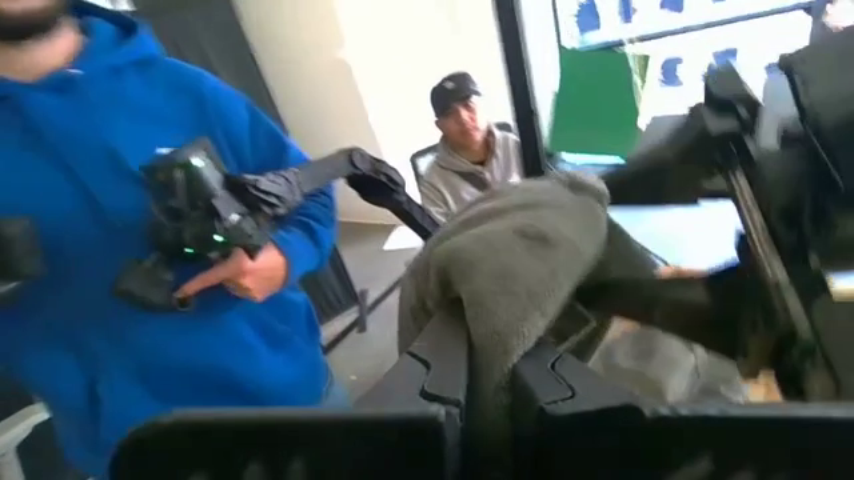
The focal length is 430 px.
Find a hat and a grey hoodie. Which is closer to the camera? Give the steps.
Hat: at (455, 88), depth ≈ 130.0 cm
Grey hoodie: at (449, 187), depth ≈ 153.2 cm
Compare the depths: 130.0 < 153.2
Closer to the camera: hat
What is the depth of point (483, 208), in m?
0.113
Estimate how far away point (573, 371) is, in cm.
6.7
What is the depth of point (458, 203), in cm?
153.3
